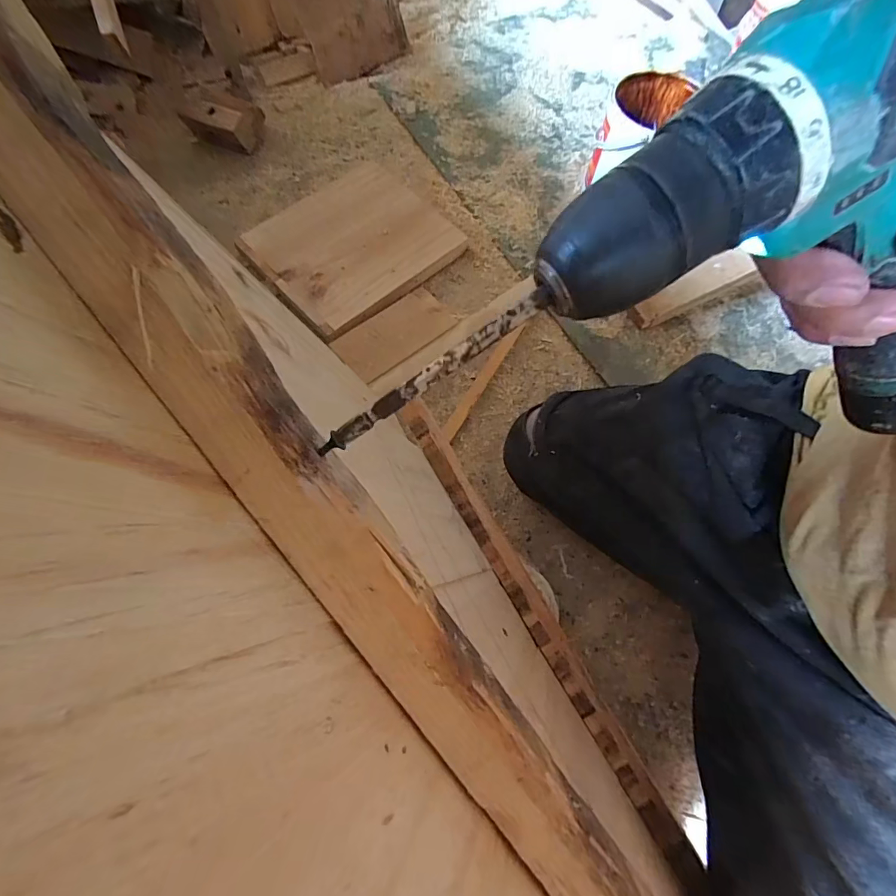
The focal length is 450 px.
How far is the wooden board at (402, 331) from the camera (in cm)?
76.0
